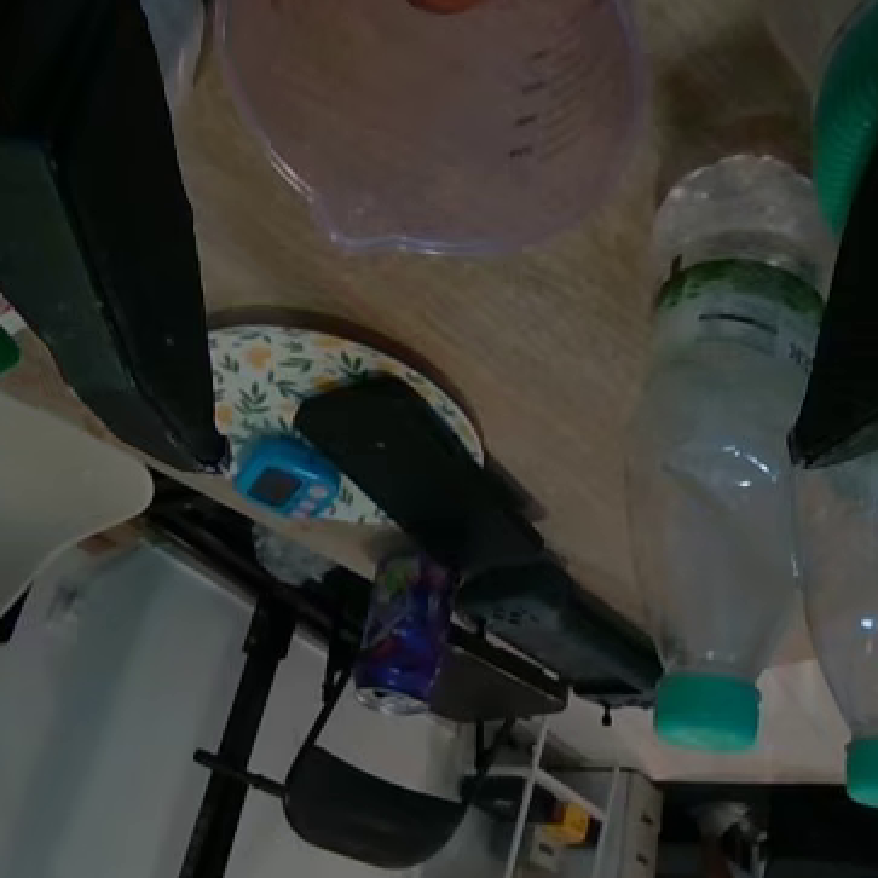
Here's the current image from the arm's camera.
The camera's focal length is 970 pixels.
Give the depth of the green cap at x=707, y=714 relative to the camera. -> 27.5 cm.
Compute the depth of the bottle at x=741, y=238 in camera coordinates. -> 32.7 cm.
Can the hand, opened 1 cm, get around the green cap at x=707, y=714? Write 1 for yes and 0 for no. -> 0
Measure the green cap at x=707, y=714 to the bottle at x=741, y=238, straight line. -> 16.5 cm.
